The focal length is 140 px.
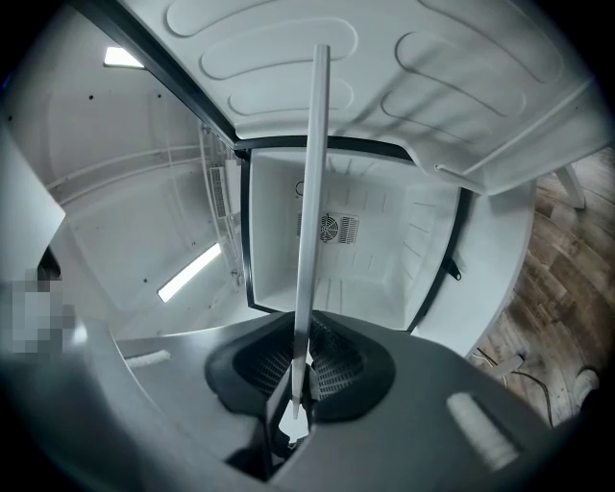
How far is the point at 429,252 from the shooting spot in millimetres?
272

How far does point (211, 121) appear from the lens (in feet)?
0.469

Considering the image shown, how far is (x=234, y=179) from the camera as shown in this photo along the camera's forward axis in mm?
2432

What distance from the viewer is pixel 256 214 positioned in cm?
30.7

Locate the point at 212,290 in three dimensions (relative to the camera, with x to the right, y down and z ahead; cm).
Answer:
(-212.5, 110.2, 292.7)

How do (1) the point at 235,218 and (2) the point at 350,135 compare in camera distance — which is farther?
(1) the point at 235,218

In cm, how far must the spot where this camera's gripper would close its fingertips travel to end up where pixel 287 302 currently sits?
30.4

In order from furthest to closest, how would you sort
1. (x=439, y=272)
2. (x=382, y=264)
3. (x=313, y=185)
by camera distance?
(x=382, y=264), (x=439, y=272), (x=313, y=185)

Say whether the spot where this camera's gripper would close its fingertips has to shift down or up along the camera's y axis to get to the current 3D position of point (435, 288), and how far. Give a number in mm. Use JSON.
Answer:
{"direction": "down", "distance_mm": 49}

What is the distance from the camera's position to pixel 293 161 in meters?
0.308

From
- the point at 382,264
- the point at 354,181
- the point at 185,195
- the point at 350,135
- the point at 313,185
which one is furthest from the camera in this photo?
the point at 185,195

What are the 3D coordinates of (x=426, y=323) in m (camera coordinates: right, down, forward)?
(0.313, 0.210, 0.285)

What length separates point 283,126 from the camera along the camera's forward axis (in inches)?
6.22

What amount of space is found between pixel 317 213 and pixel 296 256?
0.460 meters

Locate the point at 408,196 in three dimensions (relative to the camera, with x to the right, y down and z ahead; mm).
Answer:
(312, -140, 375)

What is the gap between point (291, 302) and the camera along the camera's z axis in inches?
15.21

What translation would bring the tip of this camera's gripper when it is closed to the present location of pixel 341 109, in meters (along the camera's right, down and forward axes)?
(0.048, -0.204, 0.021)

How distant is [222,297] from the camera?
9.738 ft

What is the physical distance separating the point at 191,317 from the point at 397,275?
11.383 ft

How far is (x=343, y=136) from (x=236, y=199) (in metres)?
2.907

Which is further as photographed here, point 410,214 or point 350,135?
point 410,214

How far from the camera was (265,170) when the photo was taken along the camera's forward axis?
0.298 m

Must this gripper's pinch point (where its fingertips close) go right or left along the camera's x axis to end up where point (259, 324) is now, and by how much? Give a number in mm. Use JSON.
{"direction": "left", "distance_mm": 21}

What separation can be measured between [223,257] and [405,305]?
3370mm

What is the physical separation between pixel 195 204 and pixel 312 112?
3.153m

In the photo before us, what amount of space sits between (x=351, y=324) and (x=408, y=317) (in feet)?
1.156

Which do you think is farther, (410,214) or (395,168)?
(410,214)
